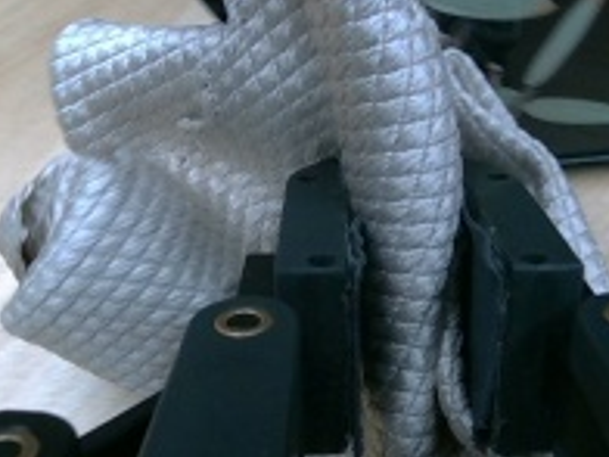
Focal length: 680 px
[request] Depth estimate for the spot at (607, 368), please. Tell me briefly.
[reply] 2.2 inches.
[request] camera to the spot at (591, 197) distance pls
Tell me briefly.
[reply] 4.8 inches.
[request] depth from camera for the spot at (349, 175)
Tell me briefly.
[reply] I'd estimate 3.2 inches.
[request] Between the spot at (607, 368) and the spot at (349, 175), what's the distance? Tell me briefly.
[reply] 1.4 inches or so.
[request] Give the depth of the spot at (125, 306) relative to the camera. Tell me briefly.
[reply] I'd say 3.6 inches.
[request] Judge whether the spot at (147, 284) lies more than 2 inches away from the camera.
[reply] Yes.
